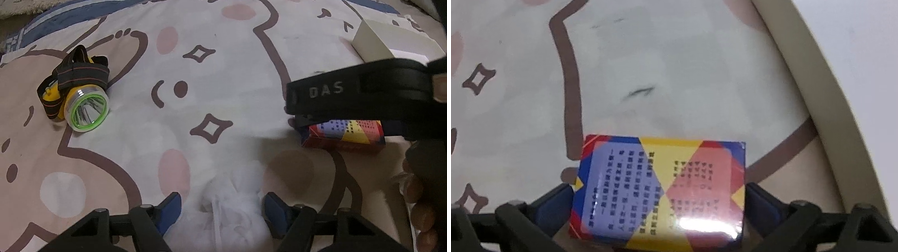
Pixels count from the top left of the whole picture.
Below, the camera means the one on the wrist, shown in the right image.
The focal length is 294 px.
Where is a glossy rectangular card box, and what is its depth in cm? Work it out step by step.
Position in the image: (660, 191)
Opposite edges: (655, 251), (661, 138)
Span in the image = √((661 − 655)² + (251 − 138)²) = 113 px
Real span ≈ 5.2 cm
Distance from the camera = focal length × real span / span in the image = 294 × 5.2 / 113 = 13.5 cm
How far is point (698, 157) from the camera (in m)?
0.132
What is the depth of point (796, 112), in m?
0.167
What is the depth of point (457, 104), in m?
0.199
